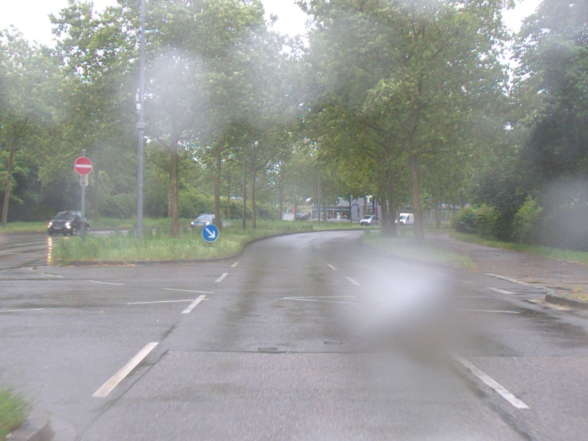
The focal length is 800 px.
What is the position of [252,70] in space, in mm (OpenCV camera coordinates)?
(-2056, -7081, 39829)

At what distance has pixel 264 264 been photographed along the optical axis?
27987 mm

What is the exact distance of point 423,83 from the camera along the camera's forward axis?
34424 mm

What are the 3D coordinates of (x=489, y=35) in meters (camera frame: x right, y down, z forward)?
(9.33, -8.44, 37.93)

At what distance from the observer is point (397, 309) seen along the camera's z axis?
13280mm

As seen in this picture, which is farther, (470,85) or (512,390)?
(470,85)

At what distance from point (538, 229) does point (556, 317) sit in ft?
124

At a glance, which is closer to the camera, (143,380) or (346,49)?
(143,380)

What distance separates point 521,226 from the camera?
53946 millimetres

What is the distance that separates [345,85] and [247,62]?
564 cm

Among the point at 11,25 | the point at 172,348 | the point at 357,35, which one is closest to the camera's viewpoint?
the point at 172,348

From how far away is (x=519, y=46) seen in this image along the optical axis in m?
42.7

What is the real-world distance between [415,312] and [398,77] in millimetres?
20920

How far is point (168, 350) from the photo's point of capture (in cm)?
908

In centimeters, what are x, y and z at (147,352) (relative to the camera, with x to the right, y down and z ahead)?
(-158, 135, 876)

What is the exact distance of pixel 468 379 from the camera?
7851 millimetres

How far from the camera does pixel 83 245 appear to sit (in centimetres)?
2601

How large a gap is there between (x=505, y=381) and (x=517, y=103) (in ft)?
91.0

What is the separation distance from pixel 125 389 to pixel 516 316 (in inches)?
295

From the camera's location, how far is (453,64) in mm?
36171

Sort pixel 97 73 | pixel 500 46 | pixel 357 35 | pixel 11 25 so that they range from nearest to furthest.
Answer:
pixel 357 35 < pixel 97 73 < pixel 500 46 < pixel 11 25

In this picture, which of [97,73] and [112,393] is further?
[97,73]

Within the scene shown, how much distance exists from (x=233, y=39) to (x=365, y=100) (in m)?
7.48
